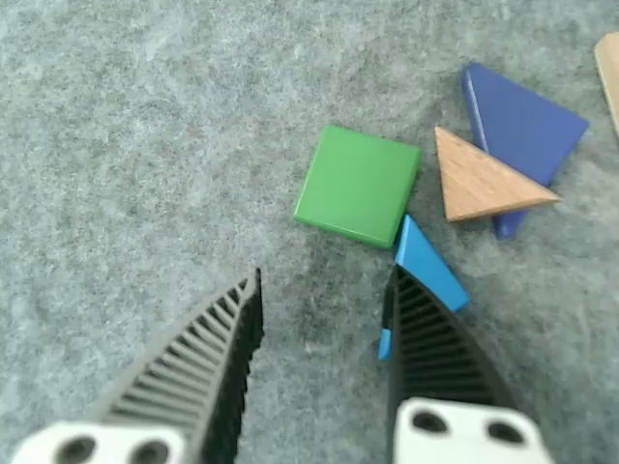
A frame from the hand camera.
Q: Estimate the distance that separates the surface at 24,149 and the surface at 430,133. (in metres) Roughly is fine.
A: 0.14 meters
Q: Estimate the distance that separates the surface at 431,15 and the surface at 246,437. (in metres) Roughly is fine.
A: 0.15 meters
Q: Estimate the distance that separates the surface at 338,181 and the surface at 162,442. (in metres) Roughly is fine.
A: 0.09 meters
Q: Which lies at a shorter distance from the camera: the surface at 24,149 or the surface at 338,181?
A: the surface at 338,181
